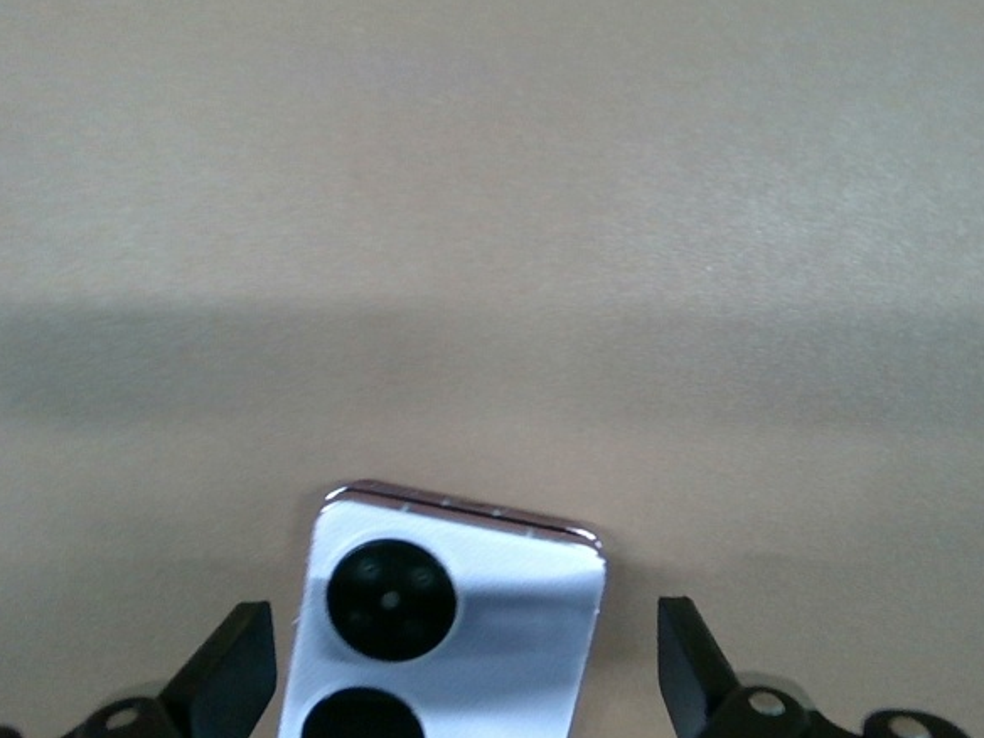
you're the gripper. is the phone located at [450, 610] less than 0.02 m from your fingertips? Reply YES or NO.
YES.
